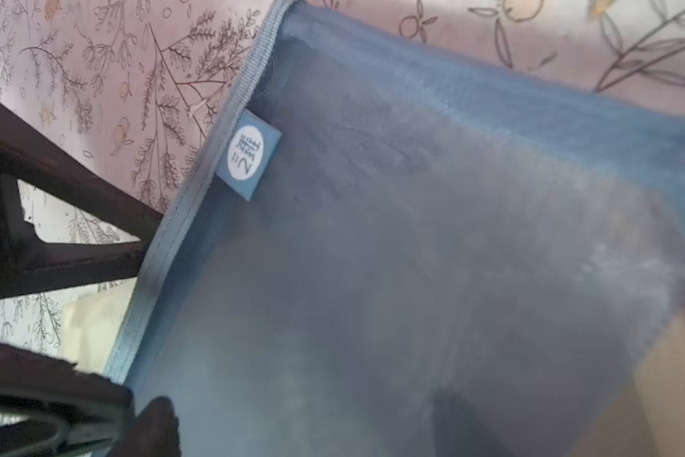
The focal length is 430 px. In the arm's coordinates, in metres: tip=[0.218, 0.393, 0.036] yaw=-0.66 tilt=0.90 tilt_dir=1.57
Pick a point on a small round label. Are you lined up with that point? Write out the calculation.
Small round label: at (249, 154)
Where the gripper would land if lowered vertically: (357, 403)
Error right in the picture ≈ -0.033 m
Error up in the picture ≈ 0.065 m
Picture right, in the arm's axes = (cos(yaw), sin(yaw)) = (cos(-0.66), sin(-0.66)) = (0.790, -0.613)
Picture up, in the arm's axes = (-sin(yaw), cos(yaw)) = (0.613, 0.790)
Move = error right · picture right + error up · picture up = -0.033 · (0.790, -0.613) + 0.065 · (0.613, 0.790) = (0.014, 0.072) m
Target = tip + move = (0.218, 0.393) + (0.014, 0.072) = (0.232, 0.465) m
Distance to move = √(0.014² + 0.072²) = 0.073 m
Lined up (within 0.02 m)? 0.073 ≥ 0.02, so no
